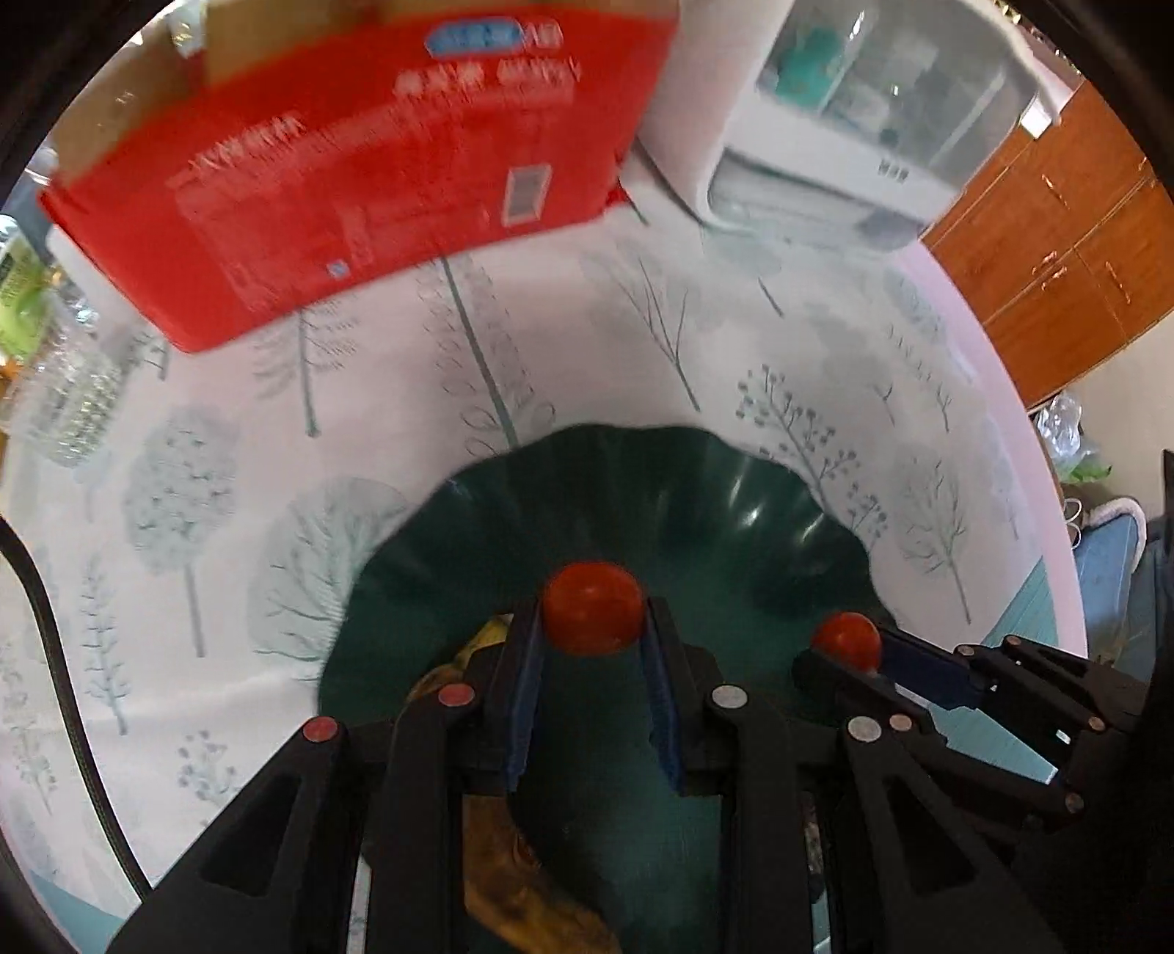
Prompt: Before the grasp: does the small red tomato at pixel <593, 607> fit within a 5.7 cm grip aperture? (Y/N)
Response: Y.

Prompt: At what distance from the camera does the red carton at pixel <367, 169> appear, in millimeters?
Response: Roughly 130 mm from the viewpoint.

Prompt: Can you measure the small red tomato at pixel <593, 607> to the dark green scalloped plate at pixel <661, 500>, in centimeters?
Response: Roughly 7.5 cm in a straight line.

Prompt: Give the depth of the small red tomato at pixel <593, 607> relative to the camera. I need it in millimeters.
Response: About 110 mm from the camera.

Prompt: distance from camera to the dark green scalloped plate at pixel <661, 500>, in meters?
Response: It's about 0.174 m away.

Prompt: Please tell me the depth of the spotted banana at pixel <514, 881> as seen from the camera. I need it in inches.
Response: I'd say 4.1 in.

